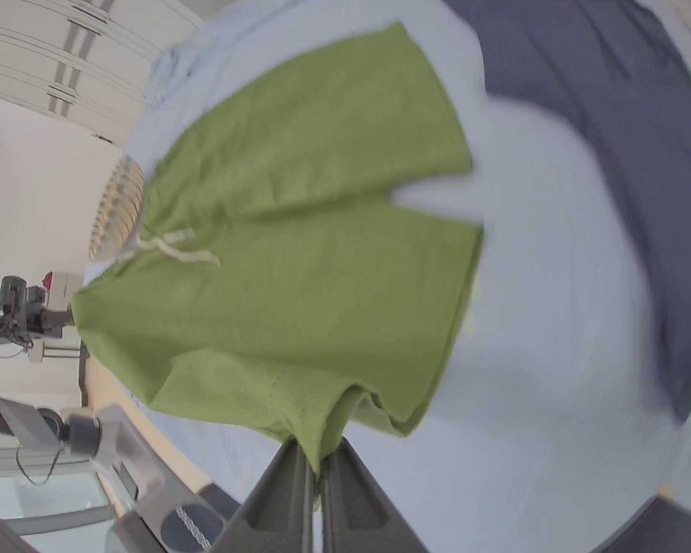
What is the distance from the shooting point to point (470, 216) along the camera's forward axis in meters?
0.156

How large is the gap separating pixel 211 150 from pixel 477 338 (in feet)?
1.160

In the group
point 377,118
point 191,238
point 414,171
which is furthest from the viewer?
point 191,238

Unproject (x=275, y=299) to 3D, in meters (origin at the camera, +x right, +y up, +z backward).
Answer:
(-0.056, -0.018, -0.192)

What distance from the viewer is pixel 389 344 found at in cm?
14.6

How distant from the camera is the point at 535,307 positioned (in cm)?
12.6

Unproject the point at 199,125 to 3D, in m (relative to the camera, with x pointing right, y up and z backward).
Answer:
(-0.235, 0.264, -0.341)

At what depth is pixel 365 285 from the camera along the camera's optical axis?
167 millimetres

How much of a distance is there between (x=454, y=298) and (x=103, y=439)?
58.9 centimetres

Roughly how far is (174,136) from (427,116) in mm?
566

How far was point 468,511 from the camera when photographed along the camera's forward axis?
0.345 ft

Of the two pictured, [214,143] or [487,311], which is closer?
[487,311]

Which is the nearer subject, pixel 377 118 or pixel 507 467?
pixel 507 467

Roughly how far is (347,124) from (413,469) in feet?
0.905

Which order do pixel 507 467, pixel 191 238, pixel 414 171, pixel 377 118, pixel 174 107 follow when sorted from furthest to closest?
1. pixel 174 107
2. pixel 191 238
3. pixel 377 118
4. pixel 414 171
5. pixel 507 467

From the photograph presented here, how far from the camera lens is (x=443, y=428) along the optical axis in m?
0.130

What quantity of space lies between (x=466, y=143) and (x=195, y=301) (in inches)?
11.03

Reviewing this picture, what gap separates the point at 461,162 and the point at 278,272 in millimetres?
162

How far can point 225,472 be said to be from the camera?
0.600 ft

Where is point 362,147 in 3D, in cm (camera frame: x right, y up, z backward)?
(1.6, 10.5, -19.4)

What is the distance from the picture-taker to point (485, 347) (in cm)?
13.4

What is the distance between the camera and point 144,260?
0.960 ft

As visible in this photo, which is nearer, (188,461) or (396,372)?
(396,372)
